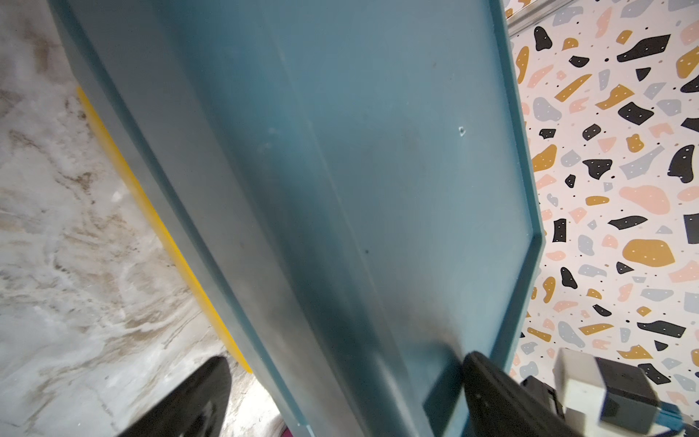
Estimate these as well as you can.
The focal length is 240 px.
Am I right that the spot at [381, 109] is closer to the camera than the spot at [470, 28], or not?
[a] No
[b] Yes
-> b
does the camera sit more than 400 millimeters from the spot at [555, 255]
[a] No
[b] Yes
-> b
What's the distance to the spot at [596, 231] from the camera position?
[a] 1892 millimeters
[b] 270 millimeters
[c] 989 millimeters
[d] 517 millimeters
-> d
